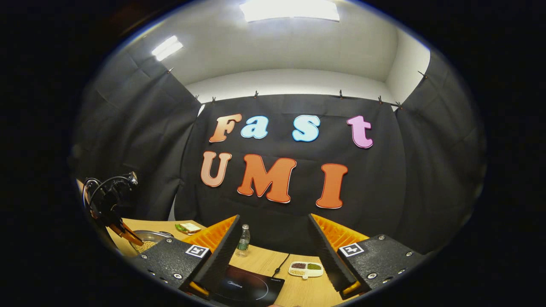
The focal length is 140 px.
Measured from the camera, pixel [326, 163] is 27.6 inches away.
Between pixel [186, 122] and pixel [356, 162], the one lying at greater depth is pixel [186, 122].
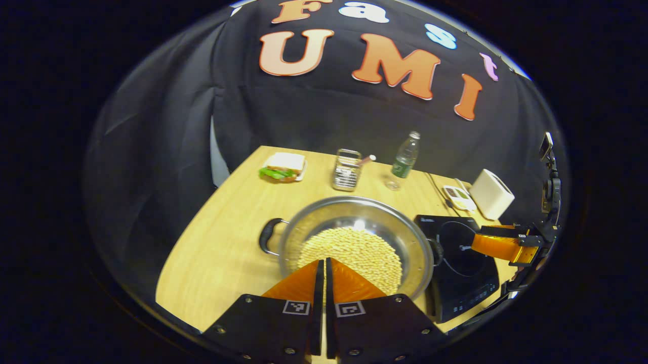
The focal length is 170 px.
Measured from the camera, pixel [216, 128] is 21.0 inches away.
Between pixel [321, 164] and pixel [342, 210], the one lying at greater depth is pixel [321, 164].
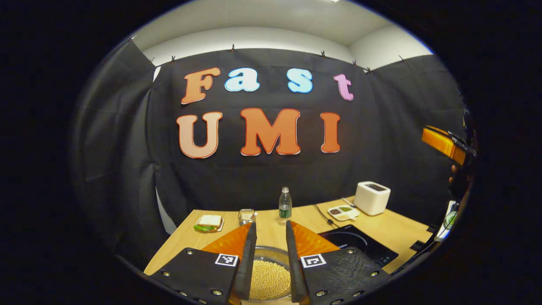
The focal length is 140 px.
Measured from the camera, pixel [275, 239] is 16.2 inches away.
